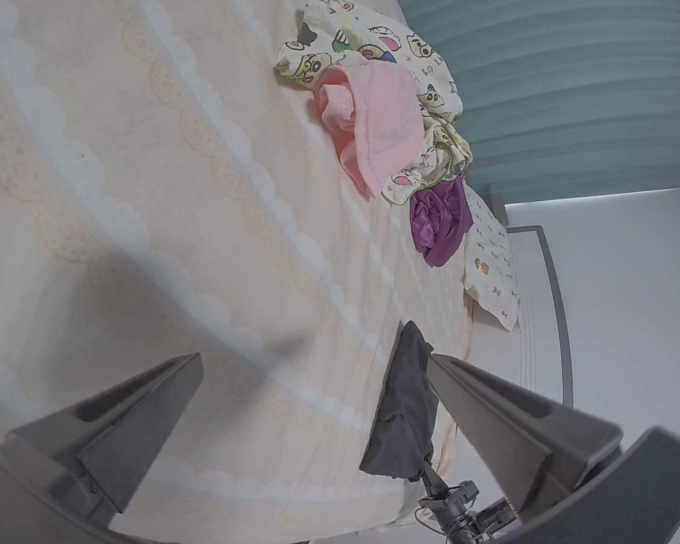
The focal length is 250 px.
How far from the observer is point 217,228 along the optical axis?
11.4 cm

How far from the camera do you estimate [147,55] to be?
0.068 metres

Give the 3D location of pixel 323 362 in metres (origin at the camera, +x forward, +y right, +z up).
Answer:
(0.190, -0.012, -0.071)

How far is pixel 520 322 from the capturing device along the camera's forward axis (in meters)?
0.964

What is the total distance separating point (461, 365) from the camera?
8.6 centimetres

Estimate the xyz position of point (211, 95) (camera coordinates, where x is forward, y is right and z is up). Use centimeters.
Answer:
(10.3, -7.0, 9.6)

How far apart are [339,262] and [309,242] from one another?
0.040m

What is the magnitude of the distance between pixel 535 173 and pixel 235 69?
6.197ft

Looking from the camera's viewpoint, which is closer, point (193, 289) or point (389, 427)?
point (193, 289)

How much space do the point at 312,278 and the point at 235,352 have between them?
7.6 cm

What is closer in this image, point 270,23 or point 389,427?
point 270,23

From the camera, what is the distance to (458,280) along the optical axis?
32.75 inches

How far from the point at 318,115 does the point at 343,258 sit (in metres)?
0.126

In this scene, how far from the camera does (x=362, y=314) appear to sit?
242 millimetres

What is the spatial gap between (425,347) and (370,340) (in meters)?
0.126

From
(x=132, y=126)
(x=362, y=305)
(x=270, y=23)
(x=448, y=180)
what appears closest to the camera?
(x=132, y=126)

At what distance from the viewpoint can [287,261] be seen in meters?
0.157

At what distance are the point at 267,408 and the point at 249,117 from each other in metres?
0.181

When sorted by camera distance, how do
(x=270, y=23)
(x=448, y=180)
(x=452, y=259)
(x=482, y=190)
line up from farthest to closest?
1. (x=482, y=190)
2. (x=452, y=259)
3. (x=448, y=180)
4. (x=270, y=23)

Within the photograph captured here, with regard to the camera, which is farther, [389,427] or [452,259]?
[452,259]

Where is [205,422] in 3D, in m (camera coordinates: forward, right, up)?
(0.104, -0.065, -0.078)

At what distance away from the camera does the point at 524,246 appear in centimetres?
120.9

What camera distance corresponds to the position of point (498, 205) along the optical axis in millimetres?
1468
